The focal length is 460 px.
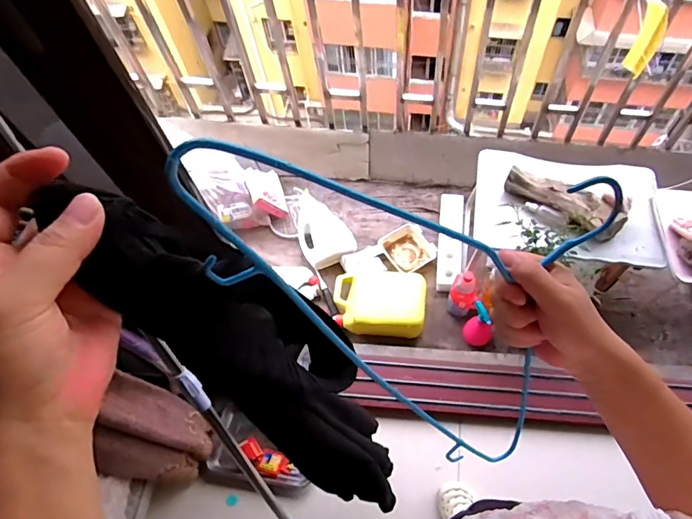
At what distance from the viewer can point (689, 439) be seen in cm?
30.8

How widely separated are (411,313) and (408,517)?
593mm

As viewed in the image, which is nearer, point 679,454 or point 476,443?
point 679,454

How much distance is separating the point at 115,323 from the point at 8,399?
65 mm

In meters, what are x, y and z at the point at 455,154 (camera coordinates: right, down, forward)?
(0.422, -0.394, 1.713)

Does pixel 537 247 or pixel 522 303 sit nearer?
pixel 522 303

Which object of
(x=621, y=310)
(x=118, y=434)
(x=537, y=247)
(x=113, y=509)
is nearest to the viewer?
(x=118, y=434)

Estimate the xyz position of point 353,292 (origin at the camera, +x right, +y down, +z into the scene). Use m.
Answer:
(0.035, 0.112, 1.518)

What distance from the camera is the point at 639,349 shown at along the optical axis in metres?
1.35

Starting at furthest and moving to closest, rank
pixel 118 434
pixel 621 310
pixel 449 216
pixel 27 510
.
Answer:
pixel 449 216 > pixel 621 310 > pixel 118 434 > pixel 27 510

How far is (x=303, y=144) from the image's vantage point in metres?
1.83

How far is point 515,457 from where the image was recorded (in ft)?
4.67

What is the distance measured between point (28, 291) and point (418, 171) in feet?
5.42

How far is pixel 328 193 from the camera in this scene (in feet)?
5.88

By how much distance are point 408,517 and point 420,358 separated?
445 mm

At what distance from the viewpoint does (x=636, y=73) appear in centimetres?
137.3

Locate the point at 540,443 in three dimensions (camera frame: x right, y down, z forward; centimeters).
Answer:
(63.4, 59.6, 135.9)

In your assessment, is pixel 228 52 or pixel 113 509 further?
pixel 228 52

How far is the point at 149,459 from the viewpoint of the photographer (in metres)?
1.01

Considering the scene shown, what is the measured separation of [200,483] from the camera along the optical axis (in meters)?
1.24

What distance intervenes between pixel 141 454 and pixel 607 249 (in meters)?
1.32

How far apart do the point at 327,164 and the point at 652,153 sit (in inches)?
46.68

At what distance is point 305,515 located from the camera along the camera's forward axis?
3.937 feet
